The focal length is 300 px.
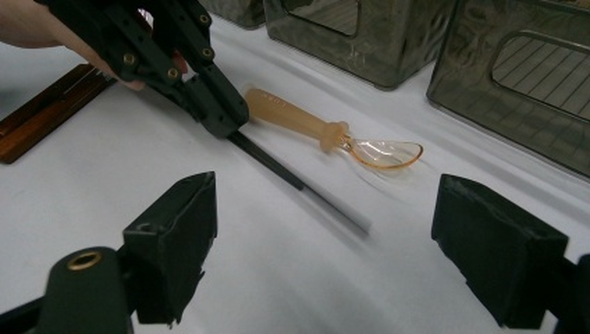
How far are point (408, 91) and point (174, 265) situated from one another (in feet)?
0.685

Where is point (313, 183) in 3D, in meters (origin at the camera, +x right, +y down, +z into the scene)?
(0.011, 0.009, 0.176)

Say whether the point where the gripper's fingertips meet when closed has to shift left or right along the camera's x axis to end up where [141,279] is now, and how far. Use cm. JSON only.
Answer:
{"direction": "left", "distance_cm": 4.3}

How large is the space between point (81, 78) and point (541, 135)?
0.343 metres

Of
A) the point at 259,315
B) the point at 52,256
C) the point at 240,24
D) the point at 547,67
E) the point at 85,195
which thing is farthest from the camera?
the point at 240,24

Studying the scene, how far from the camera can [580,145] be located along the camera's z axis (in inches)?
6.20

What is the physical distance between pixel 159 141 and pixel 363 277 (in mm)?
162

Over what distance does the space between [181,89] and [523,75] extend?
244 mm

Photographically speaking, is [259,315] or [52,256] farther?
[52,256]

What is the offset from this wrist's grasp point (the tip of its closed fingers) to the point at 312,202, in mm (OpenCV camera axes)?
(1, 13, 55)

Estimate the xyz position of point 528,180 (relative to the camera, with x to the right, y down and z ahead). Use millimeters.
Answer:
(130, 7, 167)

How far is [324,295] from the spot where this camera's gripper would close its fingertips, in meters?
0.056

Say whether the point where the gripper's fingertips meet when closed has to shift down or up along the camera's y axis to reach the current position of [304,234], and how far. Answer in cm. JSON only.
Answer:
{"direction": "down", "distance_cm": 2.8}

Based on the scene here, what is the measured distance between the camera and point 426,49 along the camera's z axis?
0.229 metres

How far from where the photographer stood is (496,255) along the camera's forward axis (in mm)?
70

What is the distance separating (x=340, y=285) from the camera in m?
0.137

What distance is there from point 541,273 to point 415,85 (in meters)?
0.192

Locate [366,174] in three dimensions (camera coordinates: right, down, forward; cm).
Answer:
(4.2, 0.4, 17.8)

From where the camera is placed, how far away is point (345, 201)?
0.546 ft

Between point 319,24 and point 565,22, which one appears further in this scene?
point 319,24

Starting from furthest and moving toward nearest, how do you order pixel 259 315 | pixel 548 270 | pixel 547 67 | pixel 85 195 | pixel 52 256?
1. pixel 547 67
2. pixel 85 195
3. pixel 52 256
4. pixel 259 315
5. pixel 548 270

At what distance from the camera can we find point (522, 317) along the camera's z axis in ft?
0.218

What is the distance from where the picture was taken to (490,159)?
17.9 centimetres

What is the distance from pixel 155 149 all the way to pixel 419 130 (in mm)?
178

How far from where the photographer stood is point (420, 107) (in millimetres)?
213

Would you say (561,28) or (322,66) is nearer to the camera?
(561,28)

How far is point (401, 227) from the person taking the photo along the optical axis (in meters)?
0.154
